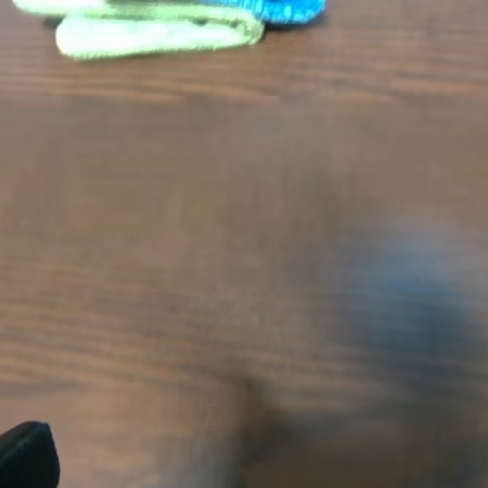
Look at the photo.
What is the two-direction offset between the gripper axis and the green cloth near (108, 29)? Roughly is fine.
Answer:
104 mm to the left, then 75 mm up
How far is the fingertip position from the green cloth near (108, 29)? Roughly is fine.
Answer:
304 mm
